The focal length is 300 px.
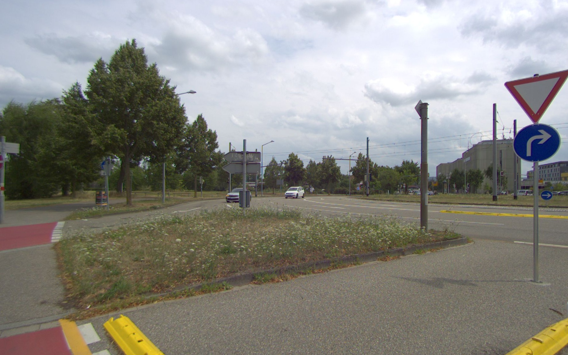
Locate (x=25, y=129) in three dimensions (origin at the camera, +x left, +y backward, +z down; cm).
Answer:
(2639, -3132, -473)

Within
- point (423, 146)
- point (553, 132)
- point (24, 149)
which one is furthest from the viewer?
point (24, 149)

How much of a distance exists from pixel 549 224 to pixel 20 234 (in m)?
17.7

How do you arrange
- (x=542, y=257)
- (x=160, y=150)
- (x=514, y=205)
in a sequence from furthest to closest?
(x=160, y=150)
(x=514, y=205)
(x=542, y=257)

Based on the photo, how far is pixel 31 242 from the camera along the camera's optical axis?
303 inches

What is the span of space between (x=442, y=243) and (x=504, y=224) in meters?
5.47

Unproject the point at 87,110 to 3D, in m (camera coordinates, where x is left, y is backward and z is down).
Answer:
(12.27, -19.11, -4.02)

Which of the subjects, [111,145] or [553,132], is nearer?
[553,132]

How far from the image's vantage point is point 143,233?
8.28 metres

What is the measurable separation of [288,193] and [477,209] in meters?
28.1

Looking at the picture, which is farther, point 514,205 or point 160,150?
point 160,150

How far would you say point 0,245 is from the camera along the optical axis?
738 cm

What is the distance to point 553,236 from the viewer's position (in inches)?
335

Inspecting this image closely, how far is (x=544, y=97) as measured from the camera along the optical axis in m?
4.79

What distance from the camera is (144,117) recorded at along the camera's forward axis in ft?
70.0

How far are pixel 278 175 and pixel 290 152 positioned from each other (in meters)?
7.47

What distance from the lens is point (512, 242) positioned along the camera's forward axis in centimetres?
784

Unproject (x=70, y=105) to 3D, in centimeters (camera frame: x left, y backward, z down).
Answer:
(1380, -1978, -445)

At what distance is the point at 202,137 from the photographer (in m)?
42.1

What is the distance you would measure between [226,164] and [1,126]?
1241 inches

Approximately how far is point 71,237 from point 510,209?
2054 cm

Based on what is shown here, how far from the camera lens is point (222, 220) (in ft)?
36.5
